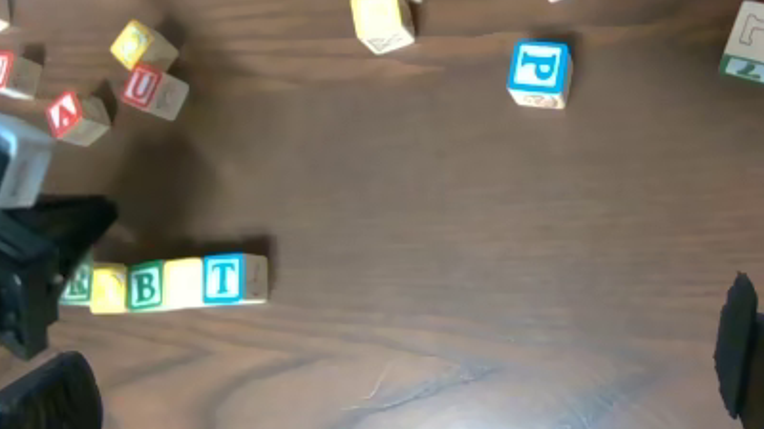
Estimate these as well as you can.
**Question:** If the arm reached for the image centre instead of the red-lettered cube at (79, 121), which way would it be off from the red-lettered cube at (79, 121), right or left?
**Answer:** right

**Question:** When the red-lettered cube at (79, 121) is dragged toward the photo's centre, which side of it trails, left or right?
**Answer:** left

